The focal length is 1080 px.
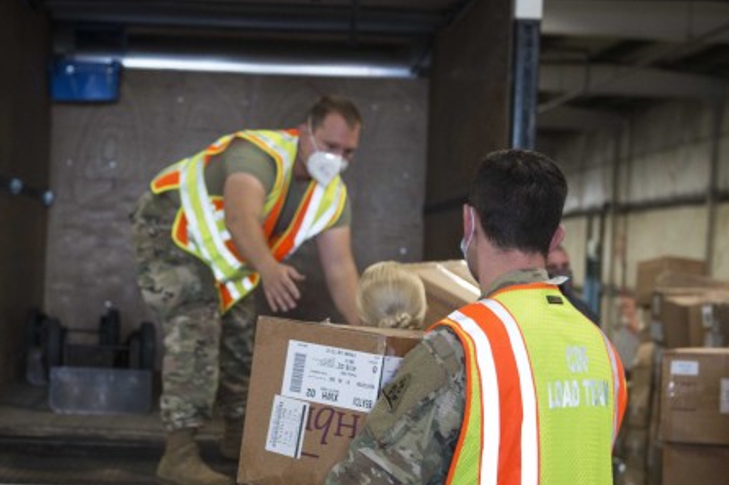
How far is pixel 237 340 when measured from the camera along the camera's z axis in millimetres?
4102

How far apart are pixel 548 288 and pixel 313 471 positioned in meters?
0.60

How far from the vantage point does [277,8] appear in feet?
17.1

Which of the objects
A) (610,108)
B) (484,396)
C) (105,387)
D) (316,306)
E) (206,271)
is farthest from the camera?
(610,108)

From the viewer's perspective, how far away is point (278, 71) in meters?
5.58

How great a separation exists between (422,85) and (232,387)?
2.23 metres

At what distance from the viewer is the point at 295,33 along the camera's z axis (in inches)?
216

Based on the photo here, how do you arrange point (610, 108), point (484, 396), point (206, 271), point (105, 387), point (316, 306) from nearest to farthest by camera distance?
point (484, 396) < point (206, 271) < point (105, 387) < point (316, 306) < point (610, 108)

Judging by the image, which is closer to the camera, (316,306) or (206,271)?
(206,271)

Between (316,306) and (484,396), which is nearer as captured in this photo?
(484,396)

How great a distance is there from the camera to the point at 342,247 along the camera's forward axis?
13.2ft

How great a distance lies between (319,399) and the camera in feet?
7.00

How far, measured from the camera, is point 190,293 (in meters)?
3.75

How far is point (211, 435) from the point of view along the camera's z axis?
14.2 ft

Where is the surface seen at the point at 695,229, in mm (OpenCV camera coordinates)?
(4715, -187, 15255)

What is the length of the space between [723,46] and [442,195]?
967cm

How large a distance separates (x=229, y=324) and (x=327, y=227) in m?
0.53

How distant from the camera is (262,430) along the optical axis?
2.21 meters

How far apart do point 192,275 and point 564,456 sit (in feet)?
7.08

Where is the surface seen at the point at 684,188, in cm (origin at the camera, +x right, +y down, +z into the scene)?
(471, -80, 1581)

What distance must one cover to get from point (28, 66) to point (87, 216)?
81 centimetres

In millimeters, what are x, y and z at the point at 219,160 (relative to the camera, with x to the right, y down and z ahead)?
(-499, -282, 3755)

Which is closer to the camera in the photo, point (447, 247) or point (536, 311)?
point (536, 311)
